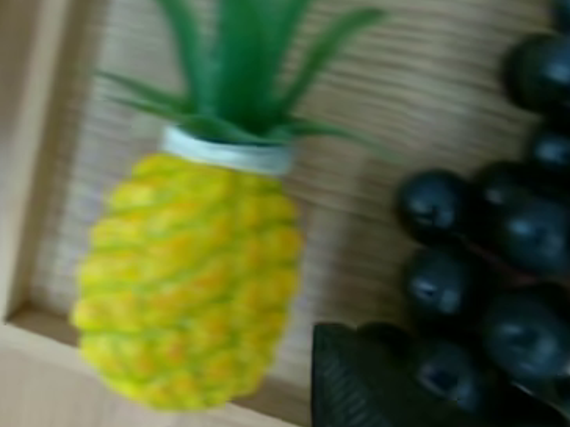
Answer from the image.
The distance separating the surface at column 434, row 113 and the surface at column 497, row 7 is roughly 3 cm.
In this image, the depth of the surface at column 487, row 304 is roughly 15 cm.
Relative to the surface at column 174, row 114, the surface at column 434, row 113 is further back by 4 cm.
